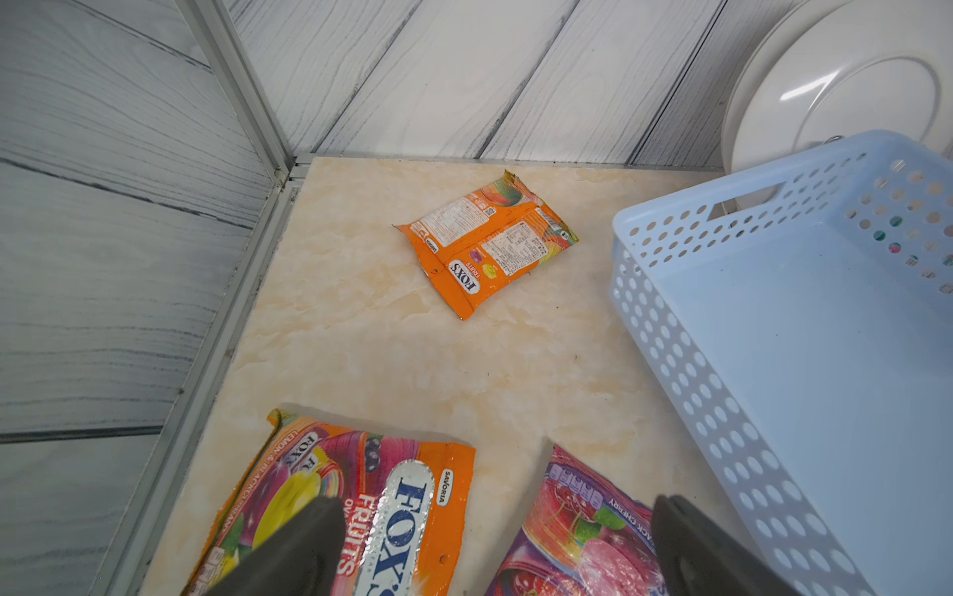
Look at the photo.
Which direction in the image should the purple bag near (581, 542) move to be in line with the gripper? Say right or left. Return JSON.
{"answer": "left"}
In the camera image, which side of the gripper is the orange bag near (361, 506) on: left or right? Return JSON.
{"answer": "left"}
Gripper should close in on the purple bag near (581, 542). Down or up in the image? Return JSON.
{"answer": "down"}
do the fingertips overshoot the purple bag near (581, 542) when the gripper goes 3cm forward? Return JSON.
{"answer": false}
